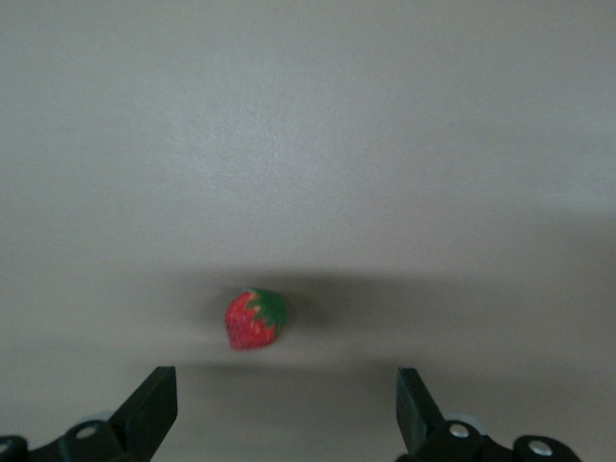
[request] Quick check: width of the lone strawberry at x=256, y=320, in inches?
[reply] about 1.3 in
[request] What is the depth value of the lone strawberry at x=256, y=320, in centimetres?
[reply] about 18.7 cm
